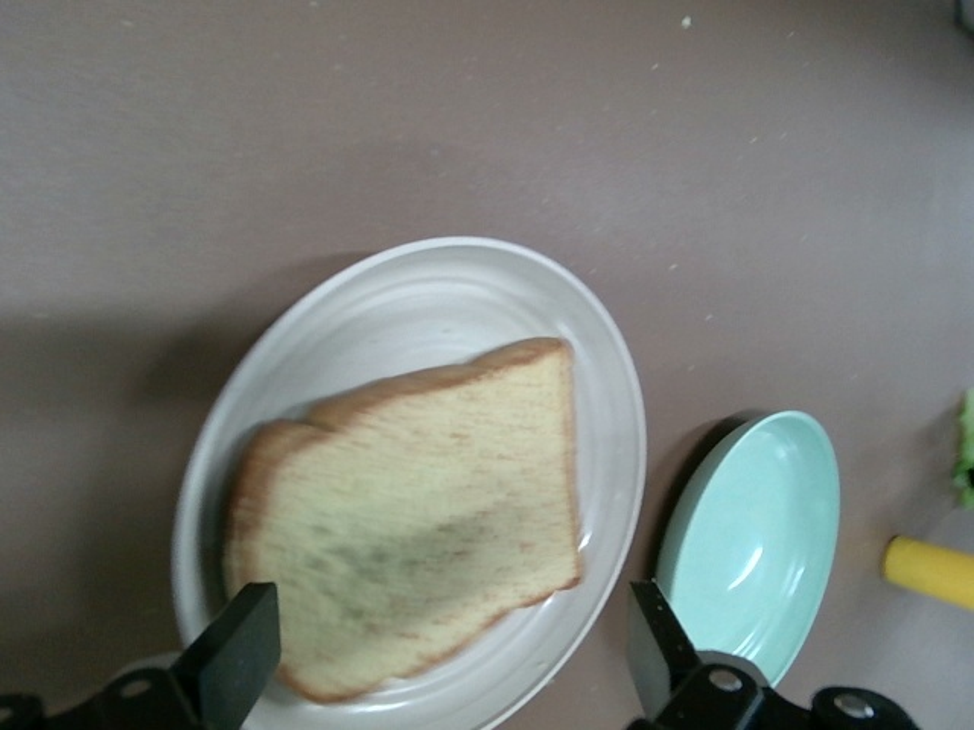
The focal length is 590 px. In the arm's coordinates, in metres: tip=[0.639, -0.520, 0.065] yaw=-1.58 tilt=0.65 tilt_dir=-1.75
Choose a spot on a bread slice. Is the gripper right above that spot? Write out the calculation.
Bread slice: at (407, 516)
Going straight down, the gripper lands at: (377, 533)
Gap right in the picture ≈ 0.012 m
Gap up in the picture ≈ 0.002 m
Picture right, in the arm's axes = (cos(yaw), sin(yaw)) = (cos(-1.58), sin(-1.58)) = (-0.009, -1.000)
Picture up, in the arm's axes = (-sin(yaw), cos(yaw)) = (1.000, -0.009)
Move = gap right * picture right + gap up * picture up = 0.012 * (-0.009, -1.000) + 0.002 * (1.000, -0.009) = (0.002, -0.012) m
Target = tip + move = (0.639, -0.520) + (0.002, -0.012) = (0.641, -0.532) m
Distance to move = sqrt(0.002^2 + (-0.012)^2) = 0.012 m
Lined up (within 0.02 m)? 0.012 < 0.02, so yes
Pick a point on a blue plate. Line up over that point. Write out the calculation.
Blue plate: at (749, 543)
Going straight down, the gripper lands at: (377, 533)
Gap right in the picture ≈ 0.283 m
Gap up in the picture ≈ -0.104 m
Picture right, in the arm's axes = (cos(yaw), sin(yaw)) = (cos(-1.58), sin(-1.58)) = (-0.009, -1.000)
Picture up, in the arm's axes = (-sin(yaw), cos(yaw)) = (1.000, -0.009)
Move = gap right * picture right + gap up * picture up = 0.283 * (-0.009, -1.000) + (-0.104) * (1.000, -0.009) = (-0.107, -0.282) m
Target = tip + move = (0.639, -0.520) + (-0.107, -0.282) = (0.532, -0.802) m
Distance to move = sqrt((-0.107)^2 + (-0.282)^2) = 0.302 m
Lined up already (within 0.02 m)? 0.302 >= 0.02, so no
